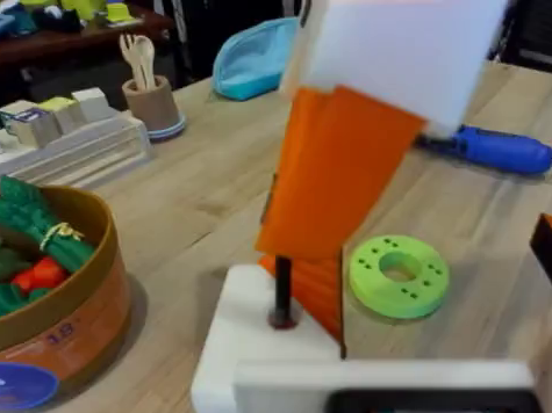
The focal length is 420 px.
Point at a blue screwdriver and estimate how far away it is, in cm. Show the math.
Location: (509, 152)
Opposite edges: (492, 167), (499, 132)
Span in the image = √((499 - 492)² + (167 - 132)²) = 36 px
True span ≈ 4.4 cm
Depth = focal length · true span / span in the image = 420 · 4.4 / 36 = 51.3 cm
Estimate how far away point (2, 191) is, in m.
0.290
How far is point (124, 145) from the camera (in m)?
0.515
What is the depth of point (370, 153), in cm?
8.4
